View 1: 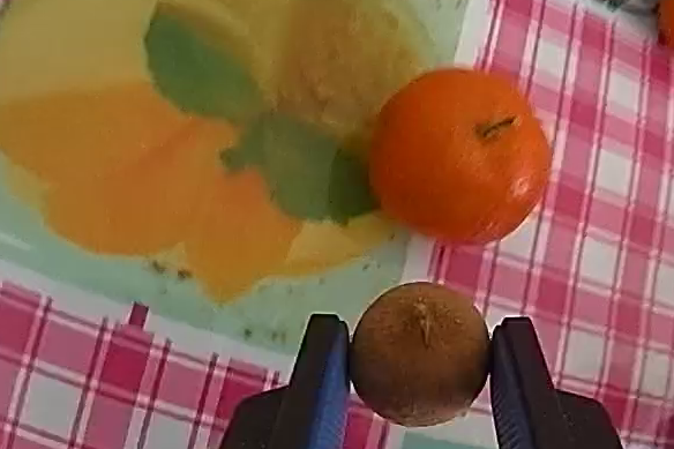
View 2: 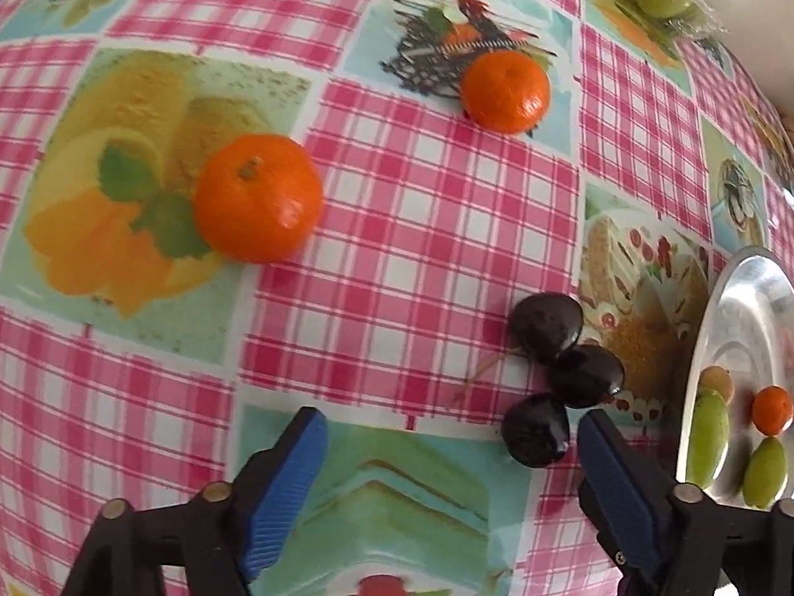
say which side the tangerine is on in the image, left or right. Left.
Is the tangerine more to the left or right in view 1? Right.
